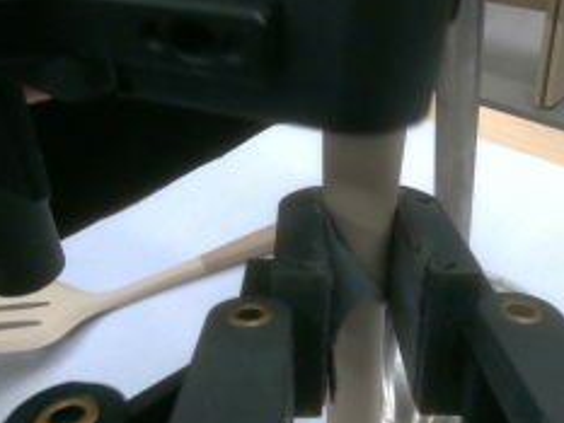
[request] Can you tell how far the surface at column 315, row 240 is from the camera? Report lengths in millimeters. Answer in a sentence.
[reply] The surface at column 315, row 240 is at a depth of 84 millimeters.
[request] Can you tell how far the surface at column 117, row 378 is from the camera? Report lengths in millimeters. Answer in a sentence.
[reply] The surface at column 117, row 378 is at a depth of 345 millimeters.
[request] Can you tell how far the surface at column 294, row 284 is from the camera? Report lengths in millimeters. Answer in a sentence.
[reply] The surface at column 294, row 284 is at a depth of 74 millimeters.
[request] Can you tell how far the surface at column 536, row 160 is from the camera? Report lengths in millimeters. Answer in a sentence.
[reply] The surface at column 536, row 160 is at a depth of 469 millimeters.
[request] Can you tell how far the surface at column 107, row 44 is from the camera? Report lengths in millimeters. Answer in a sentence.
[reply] The surface at column 107, row 44 is at a depth of 63 millimeters.
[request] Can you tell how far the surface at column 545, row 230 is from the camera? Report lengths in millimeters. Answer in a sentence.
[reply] The surface at column 545, row 230 is at a depth of 401 millimeters.
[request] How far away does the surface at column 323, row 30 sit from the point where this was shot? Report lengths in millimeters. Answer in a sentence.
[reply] From the look of it, the surface at column 323, row 30 is 44 millimeters from the camera.
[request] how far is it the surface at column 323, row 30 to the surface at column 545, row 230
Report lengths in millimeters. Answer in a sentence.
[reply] As the crow flies, the surface at column 323, row 30 to the surface at column 545, row 230 is 412 millimeters.
